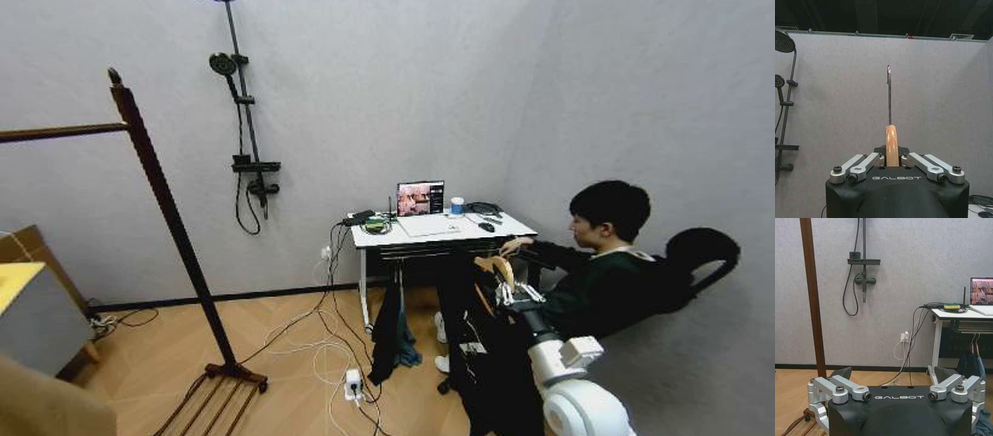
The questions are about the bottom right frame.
is the laptop @ [989, 291] closer than 1 m to the camera
[1] No [2] Yes
Answer: [1] No
is the spot at [779, 255] closer than 3.1 m to the camera
[1] No [2] Yes
Answer: [2] Yes
From the camera, how far is the spot at [849, 274]?
[1] 3.4 m [2] 0.8 m [3] 1.6 m
Answer: [3] 1.6 m
